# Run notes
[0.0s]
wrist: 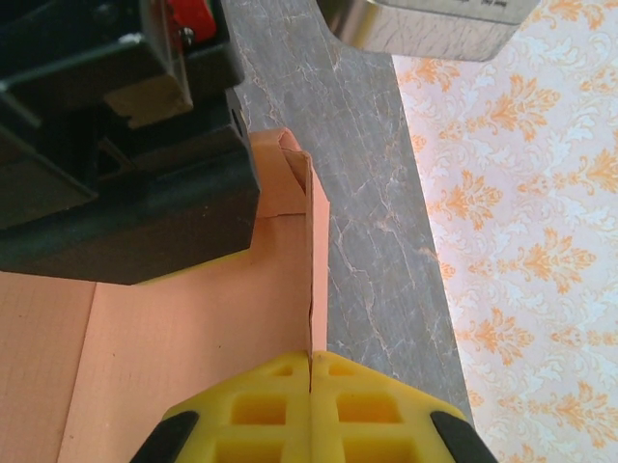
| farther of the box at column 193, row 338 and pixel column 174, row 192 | box at column 193, row 338 |
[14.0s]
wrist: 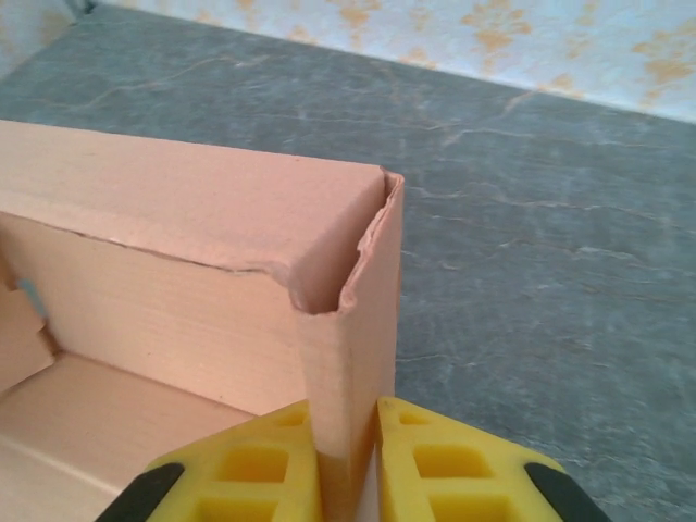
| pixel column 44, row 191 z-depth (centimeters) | 8.5 |
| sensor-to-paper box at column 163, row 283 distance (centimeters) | 13.6 |
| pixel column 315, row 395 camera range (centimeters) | 6.7 |
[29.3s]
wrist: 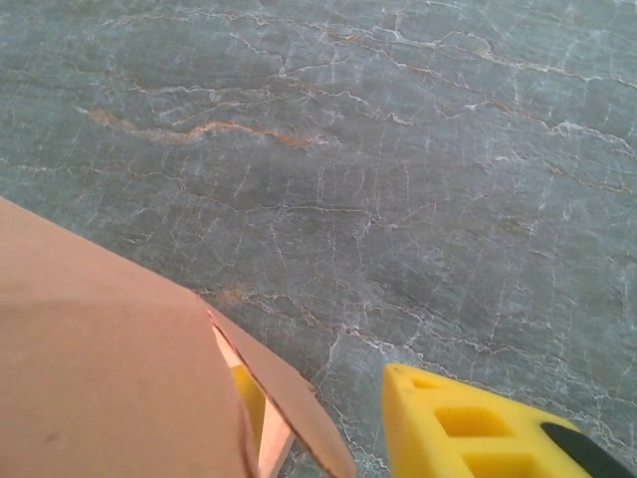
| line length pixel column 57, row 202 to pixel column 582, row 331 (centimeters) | 30.5 |
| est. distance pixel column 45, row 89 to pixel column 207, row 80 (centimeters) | 12.7 |
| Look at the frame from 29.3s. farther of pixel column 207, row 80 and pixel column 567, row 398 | pixel column 207, row 80 |
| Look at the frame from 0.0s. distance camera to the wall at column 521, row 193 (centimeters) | 34.8 |
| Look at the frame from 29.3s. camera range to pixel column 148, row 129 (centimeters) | 25.7 |
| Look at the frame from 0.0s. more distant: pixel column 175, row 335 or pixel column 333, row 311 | pixel column 333, row 311 |
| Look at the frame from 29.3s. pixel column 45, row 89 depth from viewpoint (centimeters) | 28.5 |
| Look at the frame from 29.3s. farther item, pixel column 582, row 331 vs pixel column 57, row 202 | pixel column 57, row 202 |
